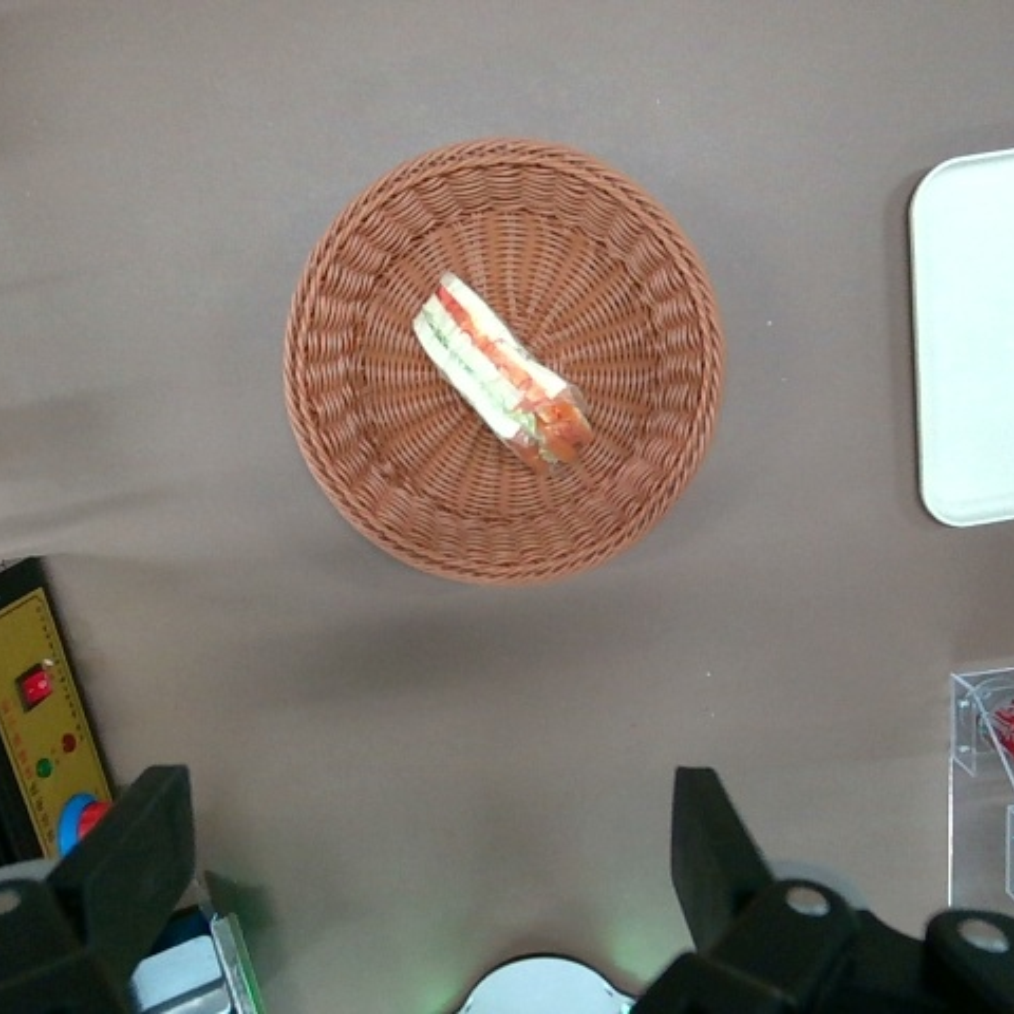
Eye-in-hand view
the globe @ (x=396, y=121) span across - Not in the image.
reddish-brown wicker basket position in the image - (x=370, y=444)
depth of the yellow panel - 58.5 cm.
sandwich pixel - (x=499, y=370)
